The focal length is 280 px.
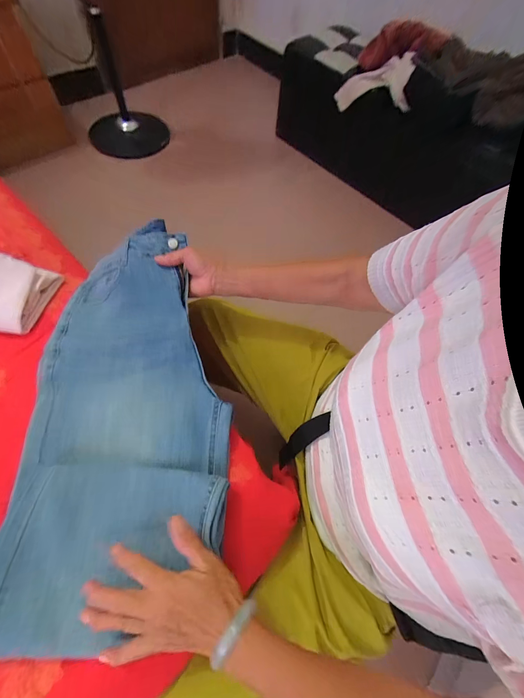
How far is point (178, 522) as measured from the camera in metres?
0.320

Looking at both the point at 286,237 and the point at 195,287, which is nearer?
the point at 195,287

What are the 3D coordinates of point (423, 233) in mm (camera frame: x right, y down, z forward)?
(171, -122, 301)

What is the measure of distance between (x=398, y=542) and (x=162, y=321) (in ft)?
1.353

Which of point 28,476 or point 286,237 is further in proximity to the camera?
point 286,237

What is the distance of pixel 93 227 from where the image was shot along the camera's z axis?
1.629 meters

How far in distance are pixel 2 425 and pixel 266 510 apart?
0.416m

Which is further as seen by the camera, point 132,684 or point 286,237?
point 286,237

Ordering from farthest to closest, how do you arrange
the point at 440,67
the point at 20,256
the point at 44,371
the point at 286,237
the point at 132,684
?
the point at 286,237, the point at 440,67, the point at 20,256, the point at 44,371, the point at 132,684

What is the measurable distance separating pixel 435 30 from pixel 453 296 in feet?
4.605

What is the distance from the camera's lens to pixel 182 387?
44.2 cm

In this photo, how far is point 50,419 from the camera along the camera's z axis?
1.340 ft

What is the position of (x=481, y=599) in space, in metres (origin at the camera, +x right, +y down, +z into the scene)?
(0.134, 0.153, 0.174)

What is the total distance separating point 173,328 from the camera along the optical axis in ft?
1.511

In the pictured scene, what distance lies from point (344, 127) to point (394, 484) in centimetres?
152.9

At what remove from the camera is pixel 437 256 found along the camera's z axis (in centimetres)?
27.4

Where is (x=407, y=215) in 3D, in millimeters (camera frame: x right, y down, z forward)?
(793, -731, 1550)

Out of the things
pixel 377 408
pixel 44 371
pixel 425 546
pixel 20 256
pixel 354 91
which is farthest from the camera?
pixel 354 91

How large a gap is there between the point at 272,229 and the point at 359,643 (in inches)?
71.60

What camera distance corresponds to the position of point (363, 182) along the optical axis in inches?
56.81

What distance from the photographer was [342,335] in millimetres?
769

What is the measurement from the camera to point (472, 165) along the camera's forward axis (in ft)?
4.234

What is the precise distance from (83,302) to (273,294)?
13.12 inches
